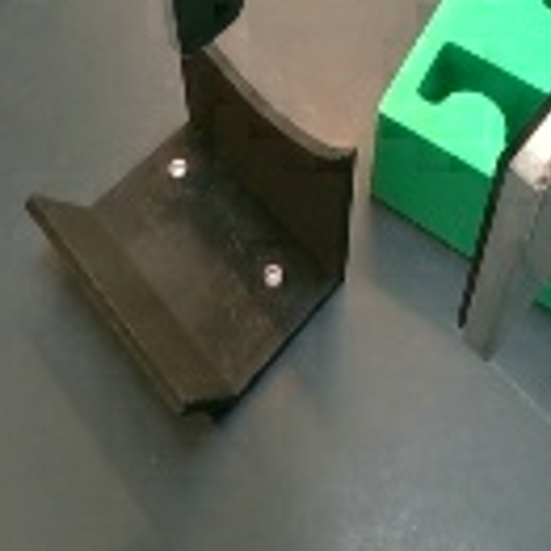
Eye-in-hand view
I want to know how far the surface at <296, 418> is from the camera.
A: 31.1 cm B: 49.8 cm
A
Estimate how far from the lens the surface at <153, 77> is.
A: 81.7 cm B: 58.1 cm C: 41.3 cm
C
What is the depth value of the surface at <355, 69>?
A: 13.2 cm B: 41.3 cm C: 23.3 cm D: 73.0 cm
B
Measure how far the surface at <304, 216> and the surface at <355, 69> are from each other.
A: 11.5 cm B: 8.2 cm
A
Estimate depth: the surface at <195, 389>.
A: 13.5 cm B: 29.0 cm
B
